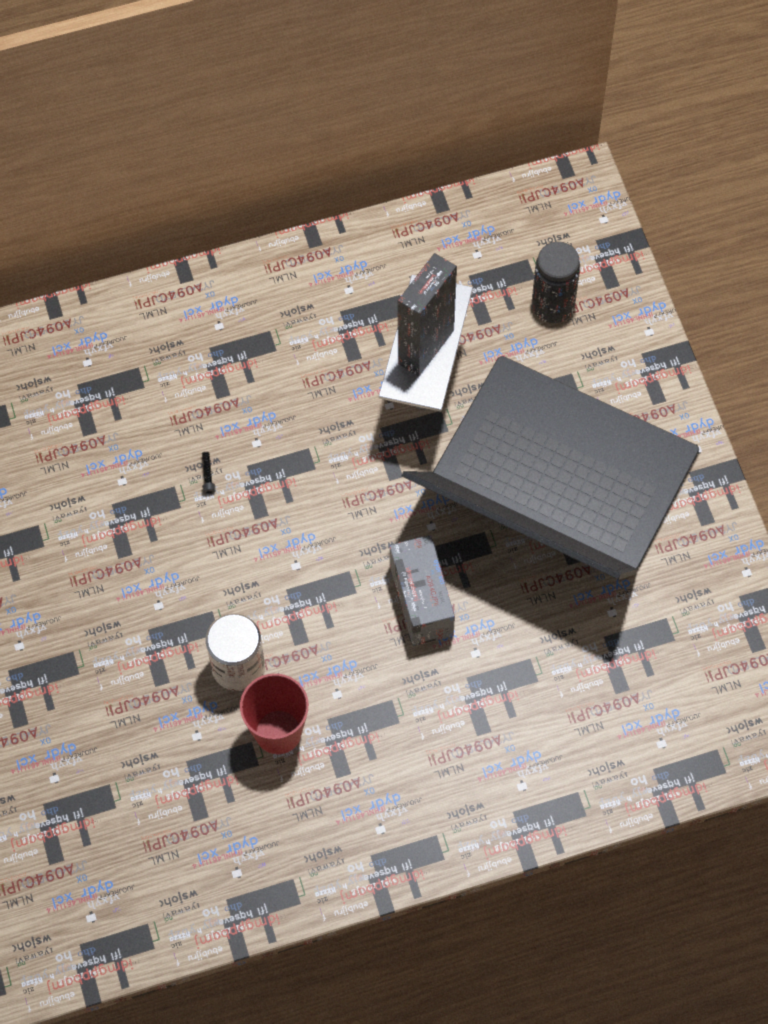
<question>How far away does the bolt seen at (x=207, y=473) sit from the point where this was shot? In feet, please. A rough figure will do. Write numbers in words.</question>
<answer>eleven feet</answer>
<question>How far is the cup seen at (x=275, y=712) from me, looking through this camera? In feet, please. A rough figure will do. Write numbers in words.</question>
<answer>ten feet</answer>
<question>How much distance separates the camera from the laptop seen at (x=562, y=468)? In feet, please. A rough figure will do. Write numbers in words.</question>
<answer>eleven feet</answer>
